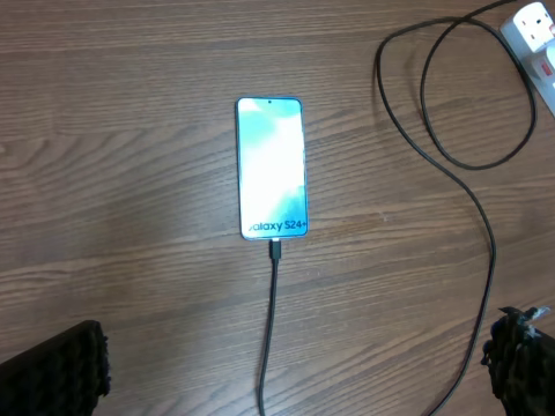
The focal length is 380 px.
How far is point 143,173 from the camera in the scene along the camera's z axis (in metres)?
0.40

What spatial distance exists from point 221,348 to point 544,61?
21.00 inches

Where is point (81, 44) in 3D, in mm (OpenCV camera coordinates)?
(-203, -170, 392)

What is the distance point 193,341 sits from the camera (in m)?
0.40

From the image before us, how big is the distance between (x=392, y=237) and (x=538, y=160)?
0.835 ft

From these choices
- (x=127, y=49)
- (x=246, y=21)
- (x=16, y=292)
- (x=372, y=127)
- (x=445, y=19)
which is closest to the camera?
(x=16, y=292)

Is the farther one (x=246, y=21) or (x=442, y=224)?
(x=442, y=224)

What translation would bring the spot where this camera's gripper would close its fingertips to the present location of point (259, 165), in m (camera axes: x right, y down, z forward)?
(-0.021, -0.081, 0.323)

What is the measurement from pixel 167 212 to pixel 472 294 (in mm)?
394

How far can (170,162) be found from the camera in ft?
1.33

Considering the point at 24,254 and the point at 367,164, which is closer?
the point at 24,254

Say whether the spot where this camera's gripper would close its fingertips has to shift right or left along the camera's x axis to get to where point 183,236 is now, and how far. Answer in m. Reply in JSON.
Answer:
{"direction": "left", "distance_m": 0.102}

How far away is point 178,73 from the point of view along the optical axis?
1.352 ft

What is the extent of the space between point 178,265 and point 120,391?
138 millimetres

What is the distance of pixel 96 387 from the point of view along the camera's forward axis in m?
0.09

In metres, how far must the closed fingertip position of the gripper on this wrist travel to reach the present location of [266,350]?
0.34

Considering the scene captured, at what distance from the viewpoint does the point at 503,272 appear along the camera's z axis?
49.3 centimetres

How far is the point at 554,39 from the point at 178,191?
509mm

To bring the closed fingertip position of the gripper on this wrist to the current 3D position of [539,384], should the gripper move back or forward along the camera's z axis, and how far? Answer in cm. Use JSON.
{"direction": "back", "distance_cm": 2.0}

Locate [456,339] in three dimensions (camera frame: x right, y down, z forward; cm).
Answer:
(22.9, 16.8, 47.2)

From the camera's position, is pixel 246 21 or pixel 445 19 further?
pixel 445 19

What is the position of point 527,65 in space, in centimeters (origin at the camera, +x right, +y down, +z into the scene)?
(34.3, -19.6, 50.2)

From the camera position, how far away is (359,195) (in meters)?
0.45

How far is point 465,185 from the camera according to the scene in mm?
456

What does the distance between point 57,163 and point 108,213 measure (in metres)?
0.07

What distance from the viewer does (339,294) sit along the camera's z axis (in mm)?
440

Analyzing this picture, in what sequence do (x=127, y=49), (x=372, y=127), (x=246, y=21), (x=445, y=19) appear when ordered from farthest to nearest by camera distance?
1. (x=445, y=19)
2. (x=372, y=127)
3. (x=246, y=21)
4. (x=127, y=49)
